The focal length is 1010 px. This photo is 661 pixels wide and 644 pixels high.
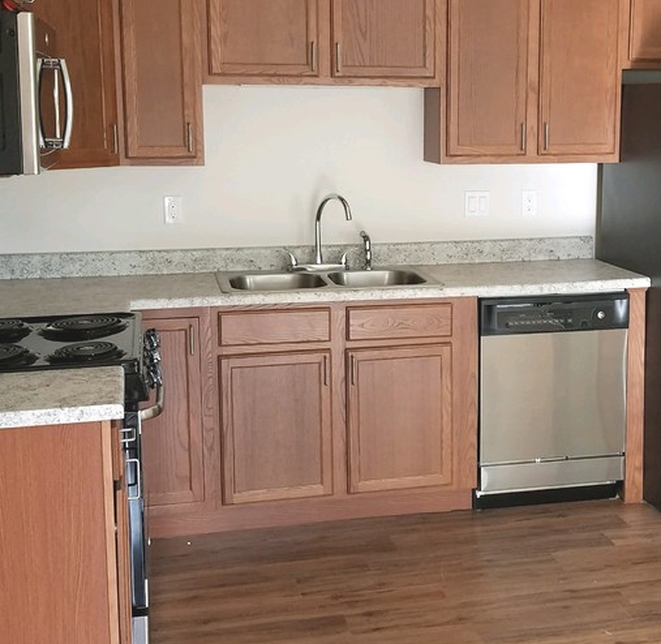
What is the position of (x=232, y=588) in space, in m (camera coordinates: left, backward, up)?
(0.32, -3.41, -0.88)

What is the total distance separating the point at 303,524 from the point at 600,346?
1347 millimetres

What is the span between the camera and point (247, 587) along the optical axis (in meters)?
3.42

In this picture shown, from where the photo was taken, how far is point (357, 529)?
388 centimetres

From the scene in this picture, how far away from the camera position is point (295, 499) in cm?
387

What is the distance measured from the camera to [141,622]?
280cm

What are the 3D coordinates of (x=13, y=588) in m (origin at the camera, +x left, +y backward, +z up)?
(0.71, -2.34, -0.60)

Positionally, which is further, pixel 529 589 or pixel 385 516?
pixel 385 516

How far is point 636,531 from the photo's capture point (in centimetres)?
382

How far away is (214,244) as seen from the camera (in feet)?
13.7

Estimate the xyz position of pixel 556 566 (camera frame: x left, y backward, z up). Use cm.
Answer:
(-78, -353, -84)

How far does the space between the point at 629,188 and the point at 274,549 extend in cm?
201

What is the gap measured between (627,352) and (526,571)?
3.35ft

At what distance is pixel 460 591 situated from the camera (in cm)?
335

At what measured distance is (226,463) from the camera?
12.4ft

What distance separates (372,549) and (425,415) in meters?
0.55

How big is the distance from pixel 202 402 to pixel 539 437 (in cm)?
132

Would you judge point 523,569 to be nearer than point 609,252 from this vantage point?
Yes

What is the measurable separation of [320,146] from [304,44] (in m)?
0.51

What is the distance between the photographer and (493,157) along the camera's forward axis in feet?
13.2

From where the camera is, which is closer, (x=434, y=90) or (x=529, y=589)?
(x=529, y=589)
